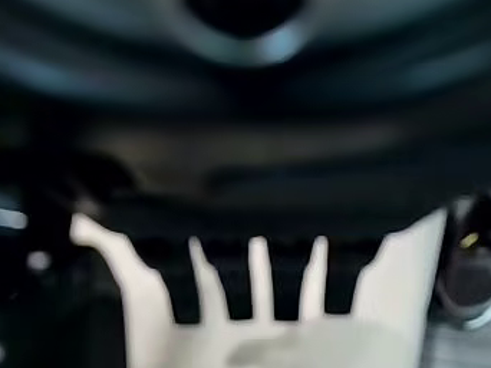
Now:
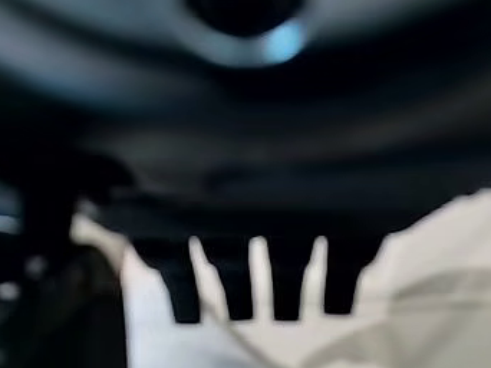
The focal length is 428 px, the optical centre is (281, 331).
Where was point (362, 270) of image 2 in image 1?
on the gripper
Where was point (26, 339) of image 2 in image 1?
on the gripper
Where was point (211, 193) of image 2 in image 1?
on the gripper
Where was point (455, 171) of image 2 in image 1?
on the gripper
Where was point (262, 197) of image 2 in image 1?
on the gripper
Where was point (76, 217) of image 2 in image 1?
on the gripper
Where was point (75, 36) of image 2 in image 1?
on the gripper
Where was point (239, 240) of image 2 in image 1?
on the gripper
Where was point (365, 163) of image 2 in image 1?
on the gripper
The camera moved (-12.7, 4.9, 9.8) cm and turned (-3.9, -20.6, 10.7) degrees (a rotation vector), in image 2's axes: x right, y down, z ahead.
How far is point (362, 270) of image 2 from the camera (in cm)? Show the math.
Match in image 1: it moves with the camera, so can't triangulate
Estimated depth ≈ 11.6 cm
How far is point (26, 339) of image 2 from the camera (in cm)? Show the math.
Match in image 1: it moves with the camera, so can't triangulate
Estimated depth ≈ 6.8 cm
